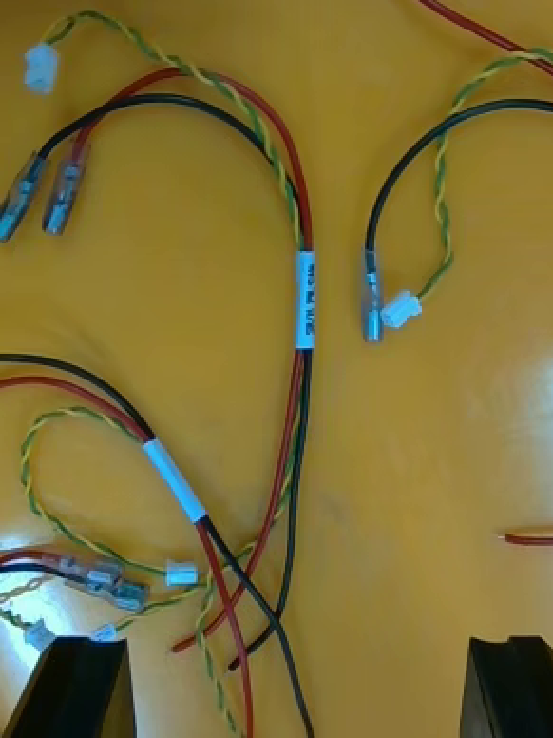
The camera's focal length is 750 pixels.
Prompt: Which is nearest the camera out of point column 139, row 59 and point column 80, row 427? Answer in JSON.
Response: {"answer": "point column 139, row 59"}

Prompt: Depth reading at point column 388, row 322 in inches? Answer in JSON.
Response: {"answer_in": 6.7}

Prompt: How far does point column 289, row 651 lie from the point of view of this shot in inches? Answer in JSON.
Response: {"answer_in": 8.3}

